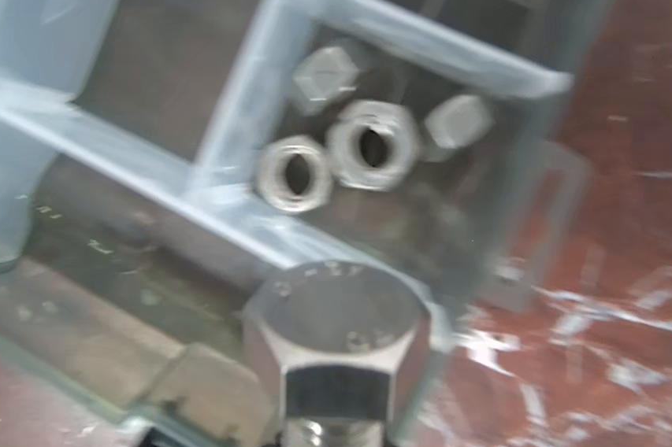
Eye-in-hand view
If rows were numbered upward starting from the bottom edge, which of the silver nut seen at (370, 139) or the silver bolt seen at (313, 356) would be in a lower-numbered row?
the silver bolt

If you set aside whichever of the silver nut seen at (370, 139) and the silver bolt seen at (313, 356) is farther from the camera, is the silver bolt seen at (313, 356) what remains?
yes

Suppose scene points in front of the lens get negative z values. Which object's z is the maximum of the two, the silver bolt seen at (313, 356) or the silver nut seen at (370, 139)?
the silver bolt

